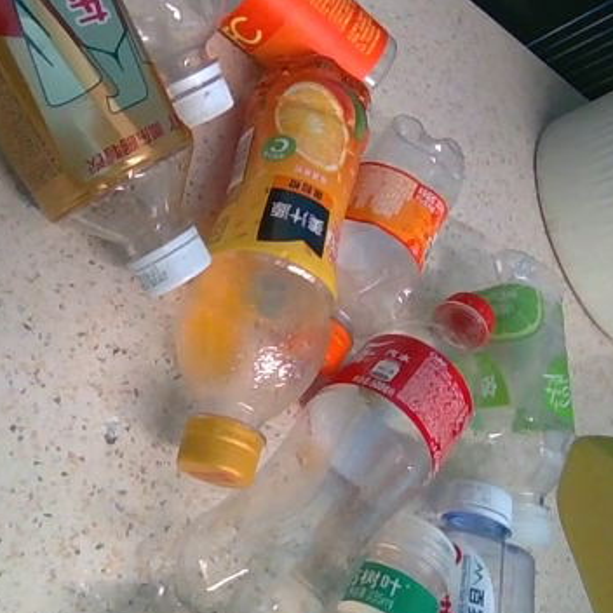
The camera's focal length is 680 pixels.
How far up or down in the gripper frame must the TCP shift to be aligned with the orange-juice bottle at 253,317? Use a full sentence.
The up/down offset of the orange-juice bottle at 253,317 from the tool axis, in gripper coordinates, is 7.9 cm down.
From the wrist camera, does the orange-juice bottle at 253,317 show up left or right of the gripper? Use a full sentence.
From the hand's current position, the orange-juice bottle at 253,317 is to the right.
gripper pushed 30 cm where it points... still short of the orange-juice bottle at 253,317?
No
